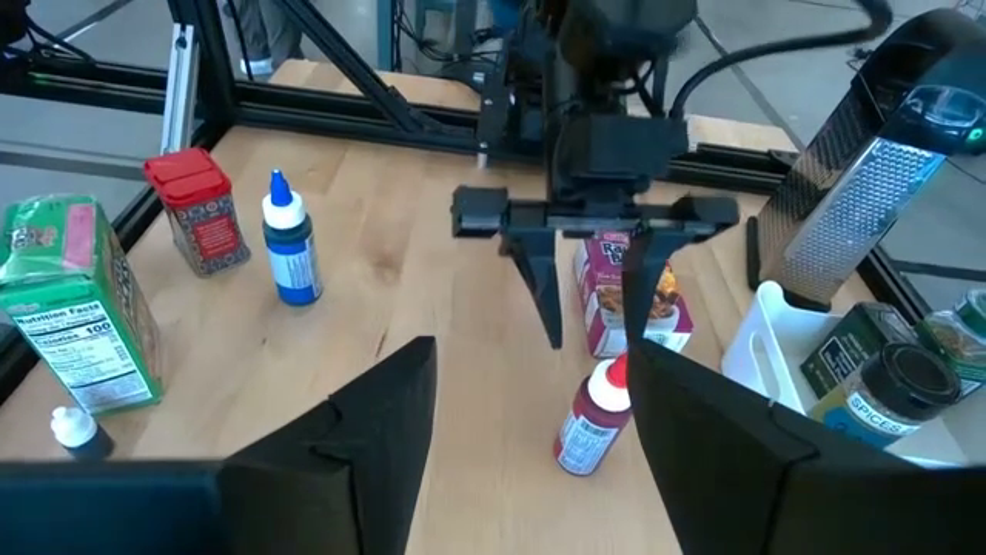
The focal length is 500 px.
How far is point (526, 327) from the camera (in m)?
0.426
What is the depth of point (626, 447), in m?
0.359
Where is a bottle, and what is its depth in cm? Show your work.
Position in the image: (288, 239)
Endpoints: (265, 241), (312, 234)
Span in pixels = sqrt((312 - 265)**2 + (241 - 234)**2) = 48 px
Real span ~ 3.3 cm
Distance = focal length * real span / span in pixels = 500 * 3.3 / 48 = 34.4 cm
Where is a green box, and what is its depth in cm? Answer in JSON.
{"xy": [73, 302], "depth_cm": 25.9}
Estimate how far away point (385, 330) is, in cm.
40.5
